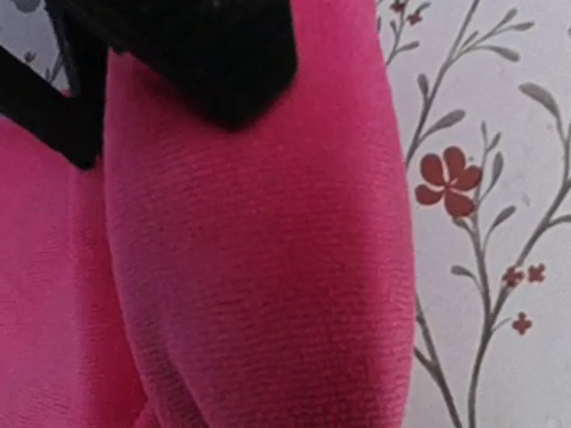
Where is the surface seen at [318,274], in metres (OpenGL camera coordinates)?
(0.004, -0.008, -0.071)

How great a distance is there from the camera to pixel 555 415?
0.09m

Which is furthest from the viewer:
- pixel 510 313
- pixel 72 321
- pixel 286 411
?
pixel 72 321

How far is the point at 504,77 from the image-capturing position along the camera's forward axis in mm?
112

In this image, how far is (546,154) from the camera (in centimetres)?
10.5

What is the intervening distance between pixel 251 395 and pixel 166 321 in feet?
0.05

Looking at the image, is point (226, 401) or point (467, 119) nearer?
point (226, 401)

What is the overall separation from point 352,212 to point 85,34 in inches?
3.53

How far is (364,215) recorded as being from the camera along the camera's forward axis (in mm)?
75

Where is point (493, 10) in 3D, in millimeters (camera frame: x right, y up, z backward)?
(48, 48, -115)

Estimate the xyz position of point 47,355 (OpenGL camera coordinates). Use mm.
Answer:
(-69, -41, -145)

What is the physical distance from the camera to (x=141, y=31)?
62 millimetres

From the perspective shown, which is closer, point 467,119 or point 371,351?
point 371,351

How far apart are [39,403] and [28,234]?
0.05 metres

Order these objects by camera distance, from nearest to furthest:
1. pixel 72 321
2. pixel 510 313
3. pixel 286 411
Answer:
pixel 286 411, pixel 510 313, pixel 72 321

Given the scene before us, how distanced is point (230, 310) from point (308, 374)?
0.044ft

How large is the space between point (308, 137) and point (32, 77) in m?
0.08

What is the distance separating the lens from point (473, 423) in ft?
0.33

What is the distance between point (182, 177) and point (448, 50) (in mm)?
76

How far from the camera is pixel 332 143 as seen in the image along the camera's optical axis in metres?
0.08

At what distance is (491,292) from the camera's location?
0.10 m

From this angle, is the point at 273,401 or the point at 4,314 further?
the point at 4,314

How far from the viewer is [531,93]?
10.8 cm
